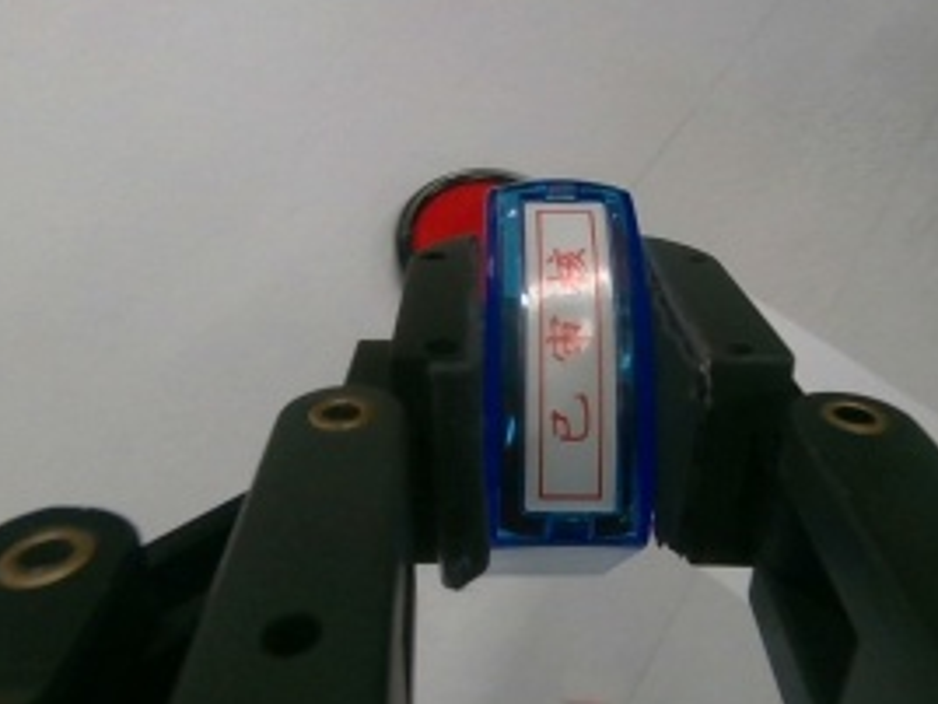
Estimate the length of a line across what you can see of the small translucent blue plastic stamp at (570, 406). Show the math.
True size ≈ 5.3 cm
Edges: (570, 183), (570, 544)
Apparent size = 544 - 183 = 361 px
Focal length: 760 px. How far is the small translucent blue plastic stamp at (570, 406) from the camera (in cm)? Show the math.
Depth = focal length · true size / apparent size = 760 · 5.3 / 361 = 11.2 cm
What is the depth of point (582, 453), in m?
0.101
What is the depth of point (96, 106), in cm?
29.1
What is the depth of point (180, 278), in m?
0.260
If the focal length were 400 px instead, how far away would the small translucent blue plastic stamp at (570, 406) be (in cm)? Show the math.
Depth = focal length · true size / apparent size = 400 · 5.3 / 361 = 5.9 cm
